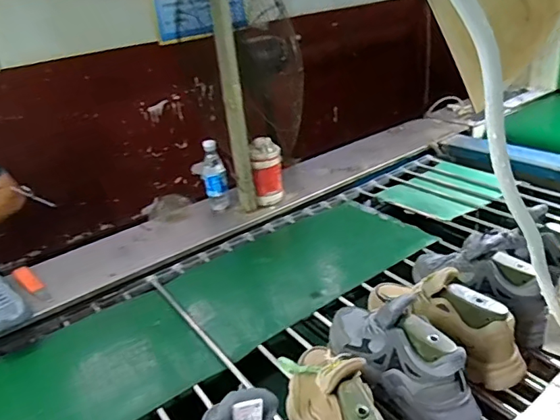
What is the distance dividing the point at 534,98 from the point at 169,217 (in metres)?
1.563

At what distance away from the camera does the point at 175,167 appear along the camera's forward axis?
8.584 feet

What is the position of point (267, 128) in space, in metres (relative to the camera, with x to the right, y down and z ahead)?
(-0.040, -0.274, 1.619)

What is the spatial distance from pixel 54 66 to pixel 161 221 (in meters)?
1.196

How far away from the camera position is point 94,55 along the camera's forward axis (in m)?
2.221

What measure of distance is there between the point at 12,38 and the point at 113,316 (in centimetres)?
147.0

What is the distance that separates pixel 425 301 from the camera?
0.832 meters

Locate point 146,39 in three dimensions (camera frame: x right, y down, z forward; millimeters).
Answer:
(-648, -833, 2348)

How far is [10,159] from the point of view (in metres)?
2.095

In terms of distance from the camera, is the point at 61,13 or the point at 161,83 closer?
the point at 61,13

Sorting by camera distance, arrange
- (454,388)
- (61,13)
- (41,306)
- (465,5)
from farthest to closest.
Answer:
(61,13)
(41,306)
(454,388)
(465,5)

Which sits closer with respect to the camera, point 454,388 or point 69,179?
point 454,388

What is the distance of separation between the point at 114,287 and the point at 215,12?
0.698 meters

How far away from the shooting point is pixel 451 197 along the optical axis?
138.2 cm

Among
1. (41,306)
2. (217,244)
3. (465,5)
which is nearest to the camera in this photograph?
(465,5)

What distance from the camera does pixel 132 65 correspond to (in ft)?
7.718

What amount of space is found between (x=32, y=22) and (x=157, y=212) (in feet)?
3.185

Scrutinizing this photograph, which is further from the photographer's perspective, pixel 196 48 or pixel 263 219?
pixel 196 48

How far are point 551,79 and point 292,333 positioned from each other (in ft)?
5.668

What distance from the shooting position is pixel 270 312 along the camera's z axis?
112.8 cm

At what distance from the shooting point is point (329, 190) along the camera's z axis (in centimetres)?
148.7

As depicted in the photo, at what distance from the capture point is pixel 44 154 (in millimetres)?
2200

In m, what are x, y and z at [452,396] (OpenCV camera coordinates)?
(0.244, 0.264, 0.688)
